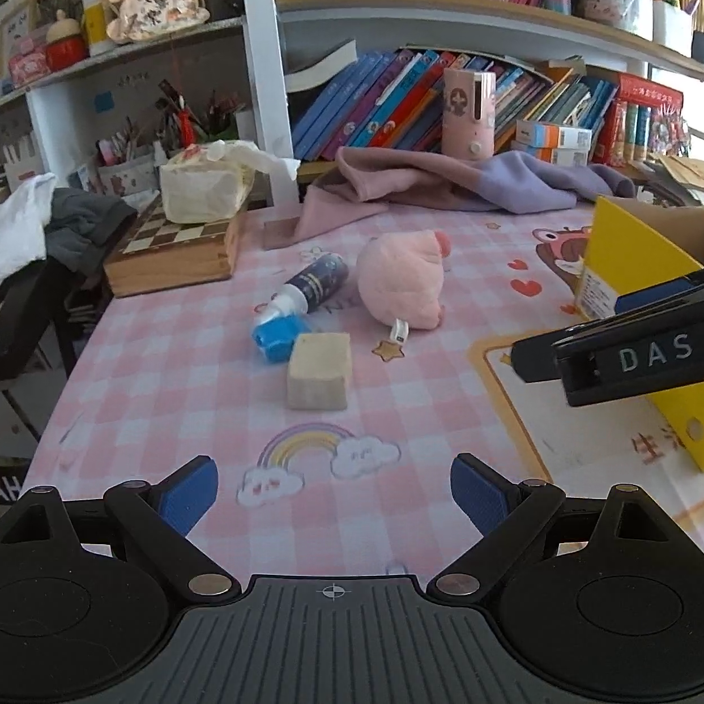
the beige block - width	0.043m
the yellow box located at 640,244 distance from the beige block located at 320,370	0.269m
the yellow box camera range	0.261m
